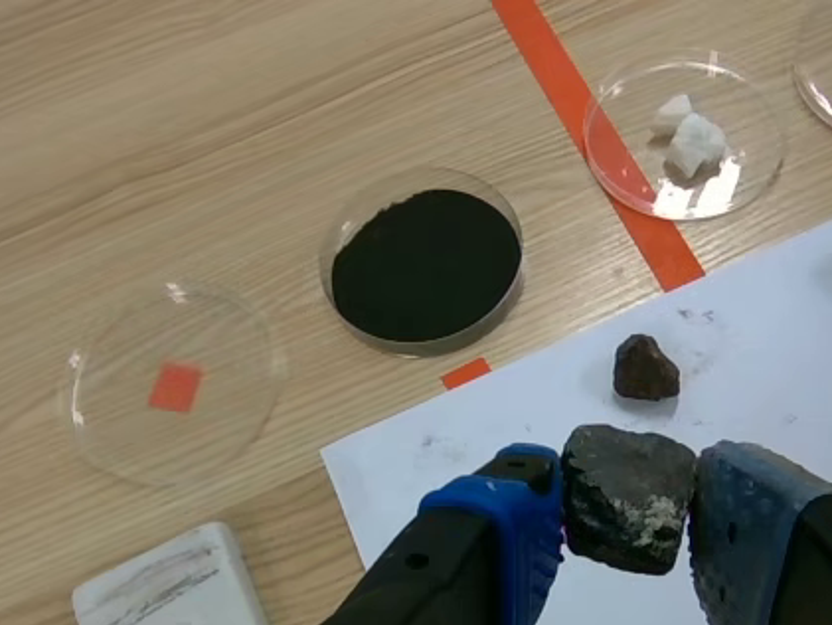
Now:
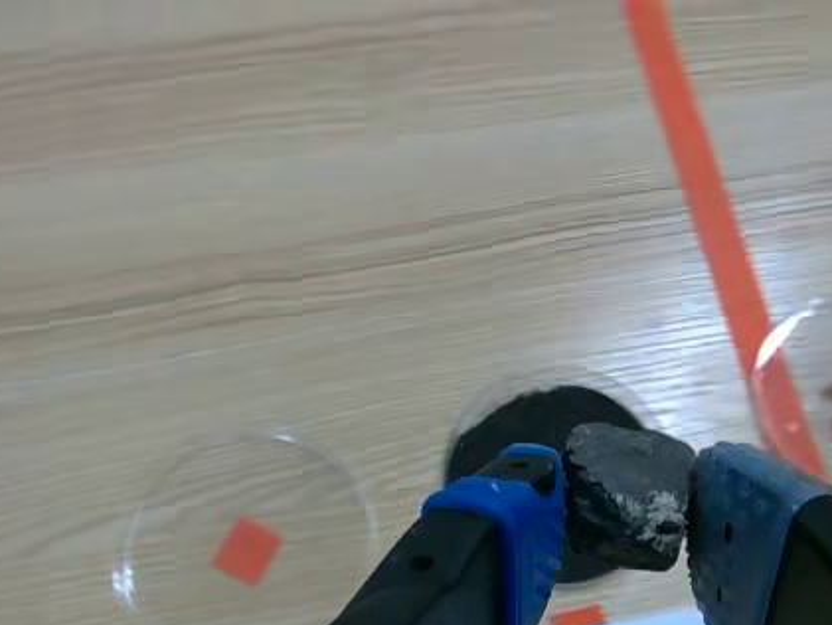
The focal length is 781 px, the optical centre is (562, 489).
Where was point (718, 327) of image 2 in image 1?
[545, 110]
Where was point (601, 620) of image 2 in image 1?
[487, 368]
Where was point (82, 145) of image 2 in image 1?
out of view
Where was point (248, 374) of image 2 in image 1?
[148, 252]
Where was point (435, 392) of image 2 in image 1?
[309, 225]
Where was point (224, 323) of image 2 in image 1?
[119, 217]
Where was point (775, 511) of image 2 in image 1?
on the gripper
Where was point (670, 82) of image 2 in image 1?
out of view
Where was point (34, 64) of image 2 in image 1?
out of view
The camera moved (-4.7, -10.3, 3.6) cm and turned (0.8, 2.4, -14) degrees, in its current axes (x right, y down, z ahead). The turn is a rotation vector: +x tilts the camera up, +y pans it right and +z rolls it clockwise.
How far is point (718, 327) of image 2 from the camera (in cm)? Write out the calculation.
Match in image 1: (545, 110)
Lens distortion: small
Corrected for the turn = (545, 110) rotated by (-0.8, -2.4, 14) degrees = (603, 127)
Shift in y = 127 - 327 = -200 px
Pixels from centre = 127 - 489 = -362 px
Depth = (focal length * move down - pixels from centre * move ahead) / shift = (781 * (-10.3) - (-362) * 3.6) / (-200) = (-8044.3 - (-1303.2)) / (-200) = -6741.1 / (-200) = 33.7 cm
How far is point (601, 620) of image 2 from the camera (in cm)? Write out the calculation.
Match in image 1: (487, 368)
Lens distortion: small
Corrected for the turn = (487, 368) rotated by (-0.8, -2.4, 14) degrees = (485, 360)
Shift in y = 360 - 620 = -260 px
Pixels from centre = 360 - 489 = -129 px
Depth = (focal length * move down - pixels from centre * move ahead) / shift = (781 * (-10.3) - (-129) * 3.6) / (-260) = (-8044.3 - (-464.4)) / (-260) = -7579.9 / (-260) = 29.2 cm
